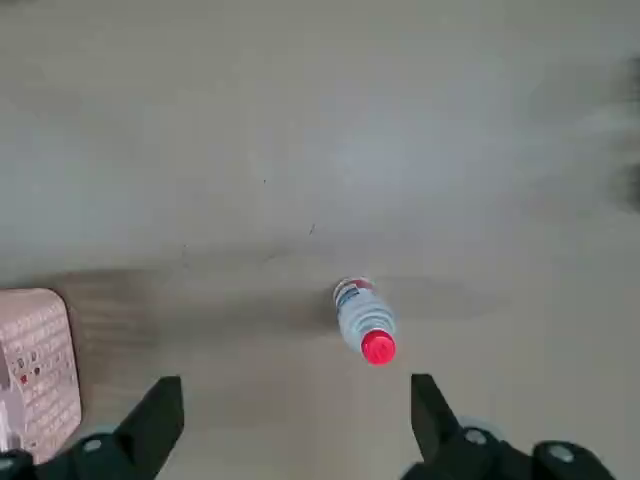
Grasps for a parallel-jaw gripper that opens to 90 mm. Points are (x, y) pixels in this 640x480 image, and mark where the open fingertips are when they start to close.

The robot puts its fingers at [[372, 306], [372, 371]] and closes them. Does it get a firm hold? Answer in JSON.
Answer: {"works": true}

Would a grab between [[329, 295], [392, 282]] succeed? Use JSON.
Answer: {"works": false, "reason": "misses"}

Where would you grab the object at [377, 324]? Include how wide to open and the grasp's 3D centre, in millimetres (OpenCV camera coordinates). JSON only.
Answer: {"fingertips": [[340, 337], [403, 321]], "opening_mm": 70, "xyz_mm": [55, 96, 424]}

